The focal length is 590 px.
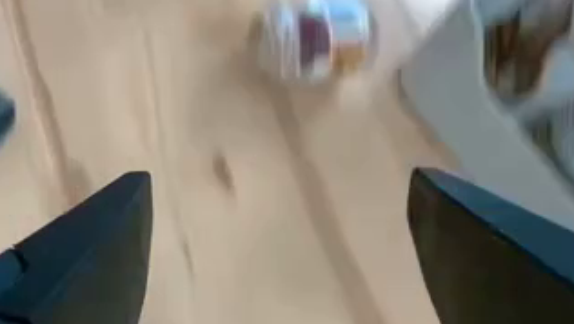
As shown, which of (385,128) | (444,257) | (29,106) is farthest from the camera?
(385,128)

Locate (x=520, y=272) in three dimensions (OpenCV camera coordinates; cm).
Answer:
(3.1, 1.4, 8.2)

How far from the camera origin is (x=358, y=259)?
0.293 m

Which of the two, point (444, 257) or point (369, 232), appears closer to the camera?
point (444, 257)

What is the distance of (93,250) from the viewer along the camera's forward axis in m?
0.075

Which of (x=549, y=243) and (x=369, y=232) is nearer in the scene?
(x=549, y=243)

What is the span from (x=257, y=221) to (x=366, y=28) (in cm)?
10.7

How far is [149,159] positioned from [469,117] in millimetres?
154

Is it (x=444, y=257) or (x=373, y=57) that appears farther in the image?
(x=373, y=57)

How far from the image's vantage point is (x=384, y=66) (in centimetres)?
33.5

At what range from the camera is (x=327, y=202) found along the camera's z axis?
0.975 ft

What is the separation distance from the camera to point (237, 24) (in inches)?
12.29

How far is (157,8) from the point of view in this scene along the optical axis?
11.80 inches

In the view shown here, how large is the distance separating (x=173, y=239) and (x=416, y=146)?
0.140m

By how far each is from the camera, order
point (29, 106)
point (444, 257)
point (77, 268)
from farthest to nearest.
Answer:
point (29, 106), point (444, 257), point (77, 268)

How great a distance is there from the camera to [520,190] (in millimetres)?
295

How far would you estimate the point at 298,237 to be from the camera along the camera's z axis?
286 mm

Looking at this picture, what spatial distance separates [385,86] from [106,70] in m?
0.151

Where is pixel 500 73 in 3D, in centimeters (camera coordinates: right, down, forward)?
(10.9, -4.6, 31.0)

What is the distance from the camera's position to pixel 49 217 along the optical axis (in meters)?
0.252

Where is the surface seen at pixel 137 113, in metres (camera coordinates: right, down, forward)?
(-0.072, -0.023, 0.279)

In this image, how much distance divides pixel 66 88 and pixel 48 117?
17mm
